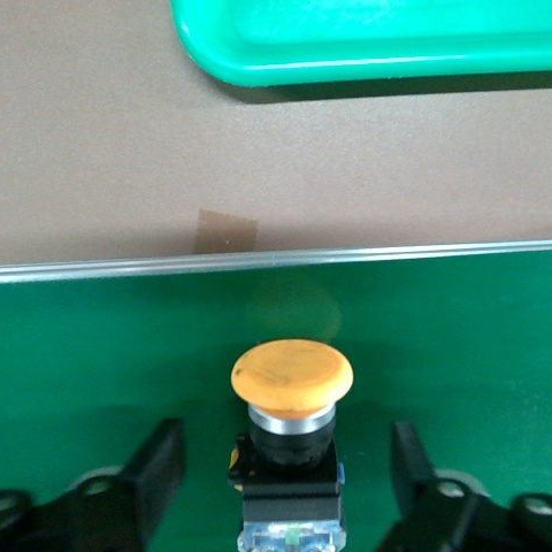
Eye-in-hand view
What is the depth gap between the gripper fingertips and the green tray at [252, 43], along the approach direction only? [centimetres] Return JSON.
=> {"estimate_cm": 5.3}
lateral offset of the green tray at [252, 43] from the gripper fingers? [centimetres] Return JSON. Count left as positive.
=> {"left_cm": 1.9}
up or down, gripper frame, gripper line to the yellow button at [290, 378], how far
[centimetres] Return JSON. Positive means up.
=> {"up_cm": 3.2}
